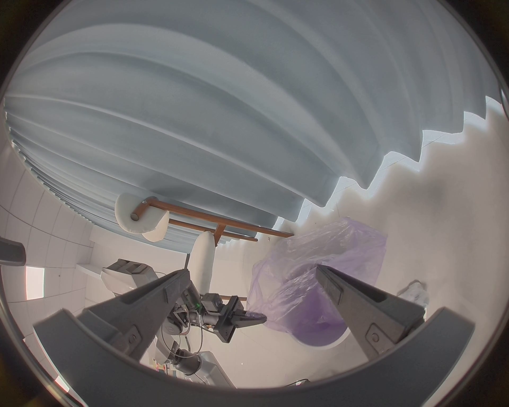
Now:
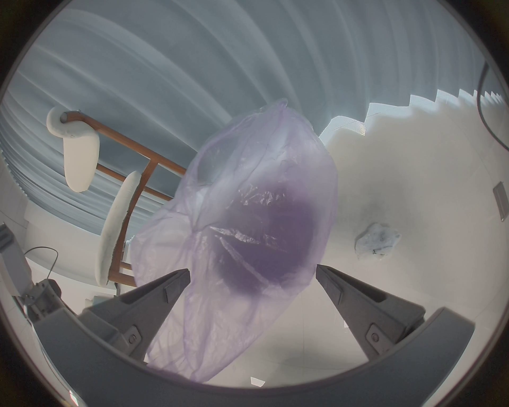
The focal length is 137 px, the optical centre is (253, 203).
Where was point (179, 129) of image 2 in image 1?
[238, 193]
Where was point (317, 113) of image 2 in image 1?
[369, 161]
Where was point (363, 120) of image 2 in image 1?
[417, 157]
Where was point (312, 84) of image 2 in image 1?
[362, 135]
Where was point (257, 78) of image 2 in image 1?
[304, 139]
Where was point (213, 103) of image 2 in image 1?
[266, 175]
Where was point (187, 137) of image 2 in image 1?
[246, 198]
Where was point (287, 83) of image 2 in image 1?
[338, 148]
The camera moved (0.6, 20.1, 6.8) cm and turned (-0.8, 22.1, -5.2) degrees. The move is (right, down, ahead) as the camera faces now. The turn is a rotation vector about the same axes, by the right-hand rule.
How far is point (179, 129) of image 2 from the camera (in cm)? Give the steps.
Match in image 1: (238, 193)
Lens distortion: too large to triangulate
Estimated depth ~ 41.4 cm
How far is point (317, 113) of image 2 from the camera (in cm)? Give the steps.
Match in image 1: (369, 161)
Lens distortion: too large to triangulate
Estimated depth ~ 40.3 cm
